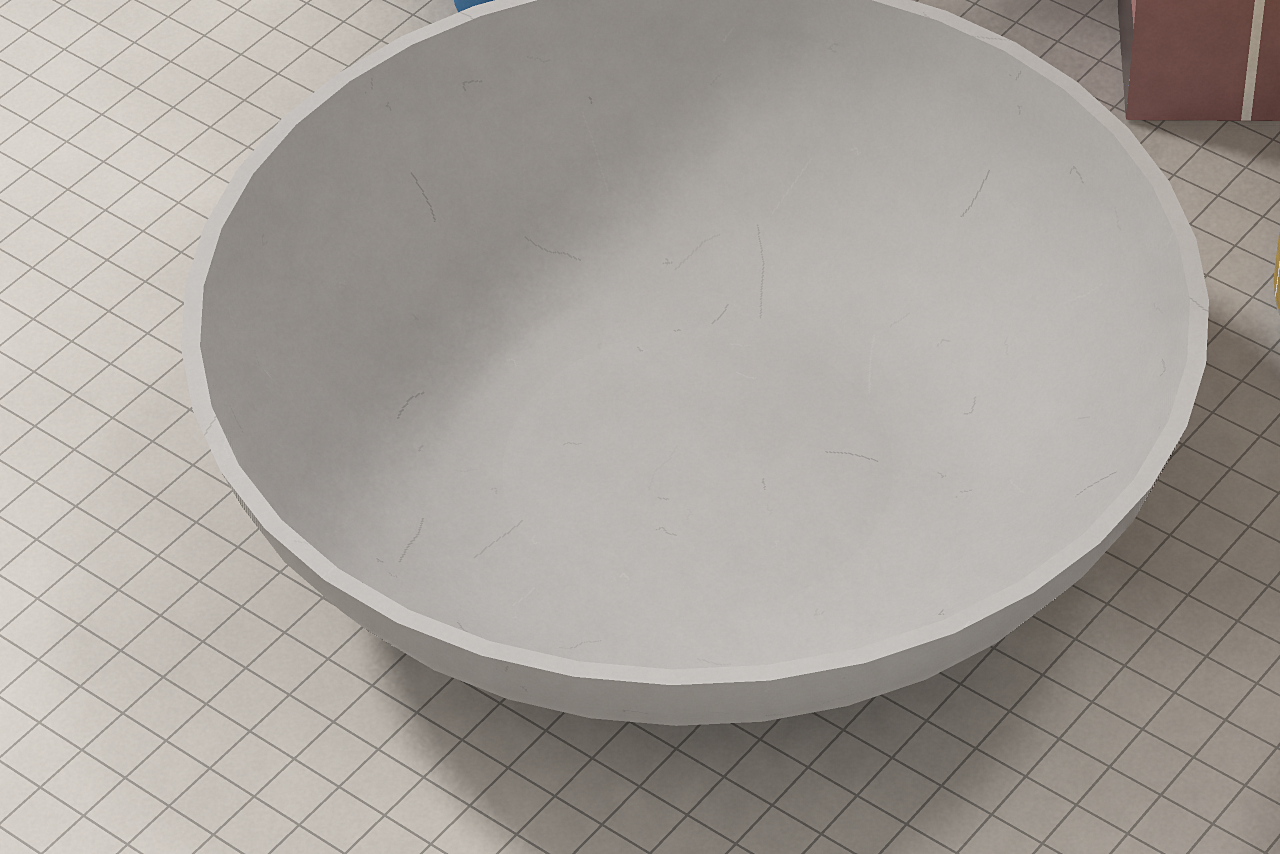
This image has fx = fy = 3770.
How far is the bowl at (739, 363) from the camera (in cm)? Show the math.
Real size ≈ 16.1 cm
Edges: (184, 363), (1205, 363)
Size in the image = 1205 − 184 = 1021 px
Depth = focal length × real size ÷ size in the image = 3770 × 16.1 ÷ 1021 = 59.4 cm
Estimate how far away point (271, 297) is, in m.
0.629
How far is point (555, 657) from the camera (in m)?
0.551
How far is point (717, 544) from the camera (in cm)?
62.1
